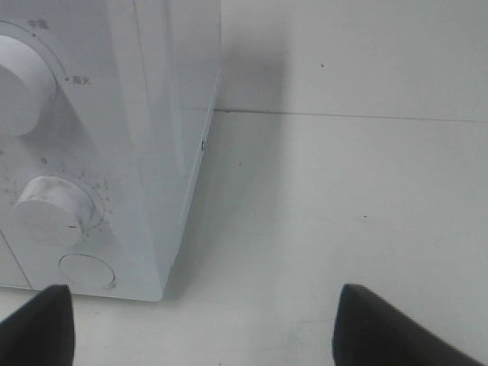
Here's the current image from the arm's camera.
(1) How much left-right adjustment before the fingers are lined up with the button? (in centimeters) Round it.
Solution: left 7 cm
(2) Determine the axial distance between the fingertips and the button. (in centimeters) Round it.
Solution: 15 cm
